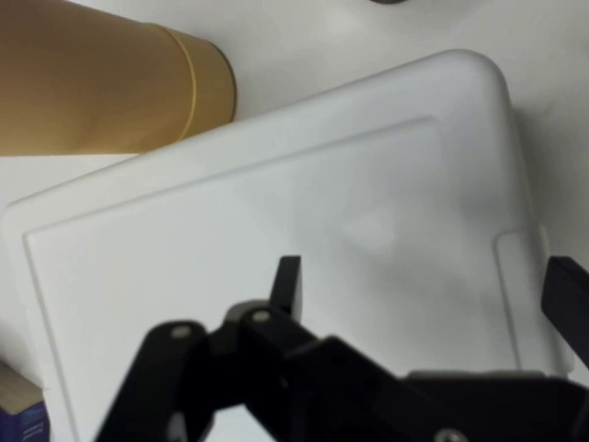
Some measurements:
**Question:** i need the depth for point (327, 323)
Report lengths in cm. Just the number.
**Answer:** 20.0

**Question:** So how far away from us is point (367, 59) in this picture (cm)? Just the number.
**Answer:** 30.1

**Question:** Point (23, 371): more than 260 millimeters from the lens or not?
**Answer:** Yes.

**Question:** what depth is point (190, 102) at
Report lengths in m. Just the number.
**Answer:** 0.319

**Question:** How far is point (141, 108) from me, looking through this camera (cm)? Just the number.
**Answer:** 28.9

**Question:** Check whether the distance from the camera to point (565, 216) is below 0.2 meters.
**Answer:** No.

